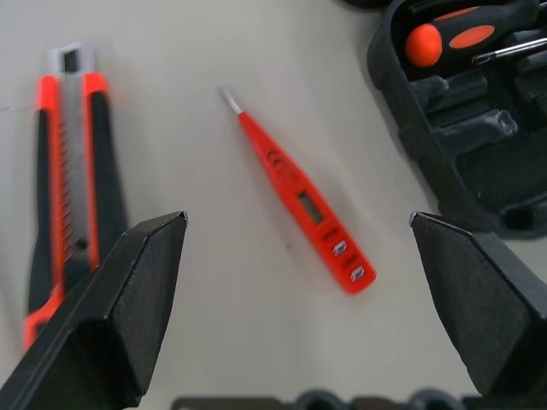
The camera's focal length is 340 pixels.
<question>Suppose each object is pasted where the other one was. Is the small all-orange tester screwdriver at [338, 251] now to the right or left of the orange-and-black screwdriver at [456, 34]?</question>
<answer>right</answer>
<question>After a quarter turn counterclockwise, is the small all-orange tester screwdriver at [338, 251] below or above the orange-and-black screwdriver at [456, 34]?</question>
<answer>below</answer>
